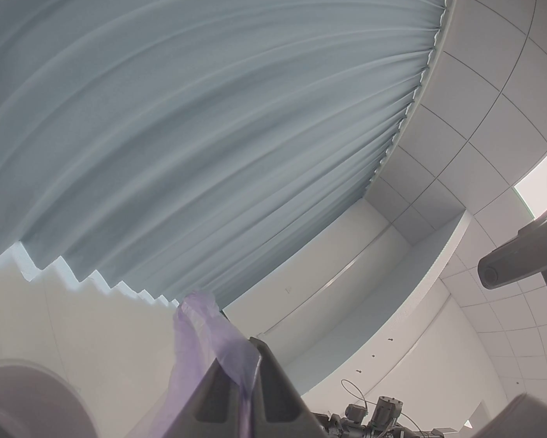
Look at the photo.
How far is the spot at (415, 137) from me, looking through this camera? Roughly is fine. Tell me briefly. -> Looks like 1817 millimeters.
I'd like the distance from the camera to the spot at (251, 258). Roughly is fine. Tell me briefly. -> Close to 1658 millimeters.
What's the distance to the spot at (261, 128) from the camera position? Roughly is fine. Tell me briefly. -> Depth: 764 millimeters.
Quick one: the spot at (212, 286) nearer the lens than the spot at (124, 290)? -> no
